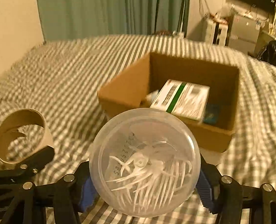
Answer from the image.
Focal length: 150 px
The distance from the camera to point (35, 65) is 53.9 cm.
Comparing how far point (203, 70) and point (256, 138) are from the camera, the nearer is point (256, 138).
Depth comparison of point (268, 175) and point (55, 203): the farther is point (268, 175).
The estimated depth of point (254, 142) from the camera is 22.4 cm.
The camera sees point (53, 5) at a depth of 76.4 cm.
The distance from point (203, 70) to point (35, 65) is 65.4 cm.
The estimated distance from point (254, 142) to point (55, 203) is 31.1 cm.
